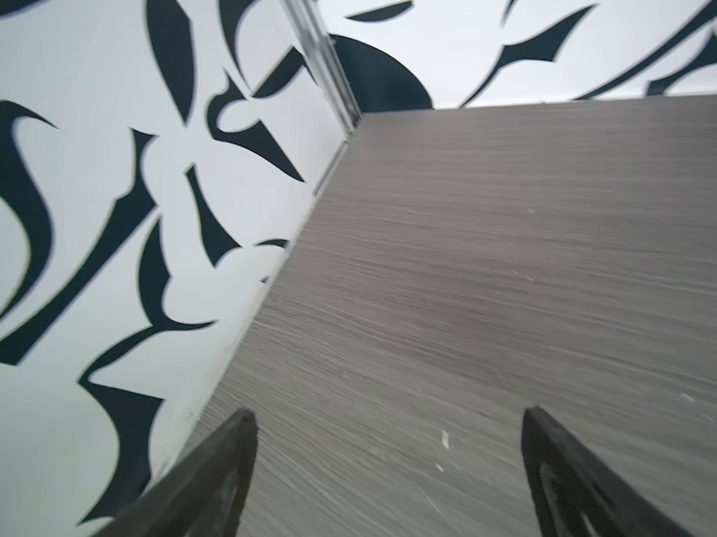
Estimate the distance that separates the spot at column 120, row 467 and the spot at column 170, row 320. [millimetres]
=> They're about 135 millimetres apart.
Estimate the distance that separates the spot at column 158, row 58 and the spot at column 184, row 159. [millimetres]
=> They're about 87 millimetres apart.
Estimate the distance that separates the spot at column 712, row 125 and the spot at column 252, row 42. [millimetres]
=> They're about 505 millimetres apart.
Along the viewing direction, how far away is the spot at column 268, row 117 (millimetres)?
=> The depth is 411 millimetres.
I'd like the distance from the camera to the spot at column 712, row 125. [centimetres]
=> The camera is 26.4 centimetres from the spot at column 712, row 125.
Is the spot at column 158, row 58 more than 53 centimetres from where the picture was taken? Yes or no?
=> no
